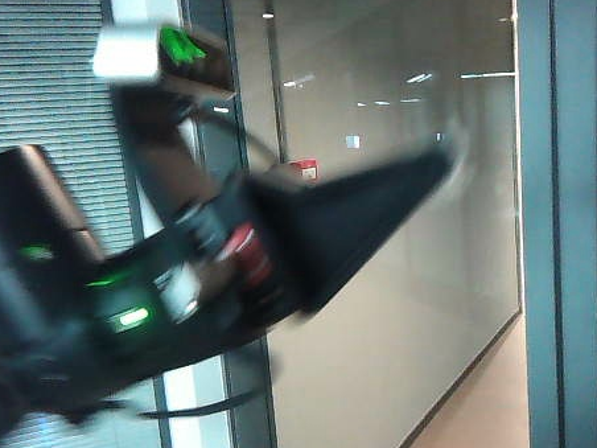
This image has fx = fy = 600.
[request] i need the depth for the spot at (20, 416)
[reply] I'd say 27.0 centimeters.
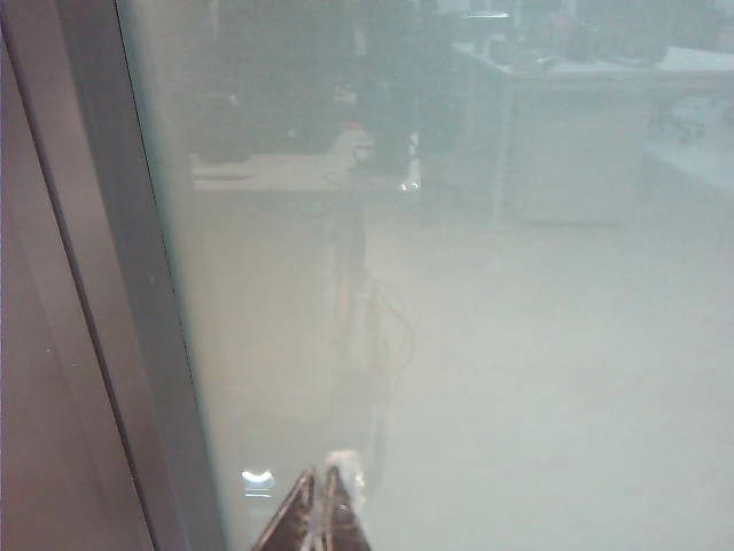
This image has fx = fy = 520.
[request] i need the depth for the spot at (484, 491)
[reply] I'd say 39.3 centimeters.
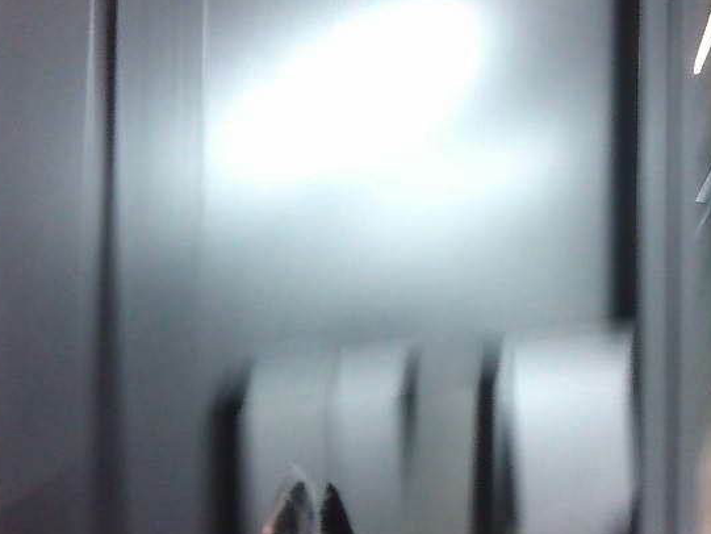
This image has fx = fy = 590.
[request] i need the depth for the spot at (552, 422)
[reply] I'd say 26.0 centimeters.
